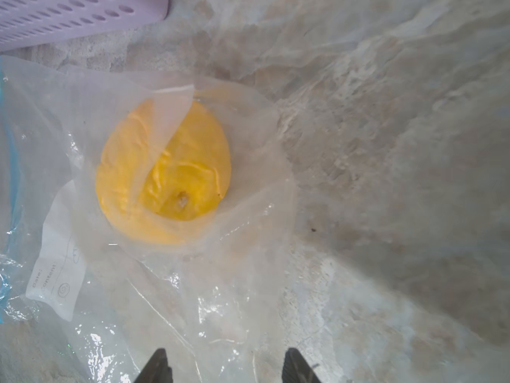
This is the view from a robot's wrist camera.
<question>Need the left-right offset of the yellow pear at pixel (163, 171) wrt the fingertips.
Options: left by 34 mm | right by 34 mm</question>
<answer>left by 34 mm</answer>
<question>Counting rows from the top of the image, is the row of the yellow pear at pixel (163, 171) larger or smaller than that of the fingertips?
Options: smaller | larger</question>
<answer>smaller</answer>
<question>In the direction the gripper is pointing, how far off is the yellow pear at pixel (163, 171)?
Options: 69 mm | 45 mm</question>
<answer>69 mm</answer>
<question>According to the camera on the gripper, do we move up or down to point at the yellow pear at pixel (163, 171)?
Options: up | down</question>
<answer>up</answer>
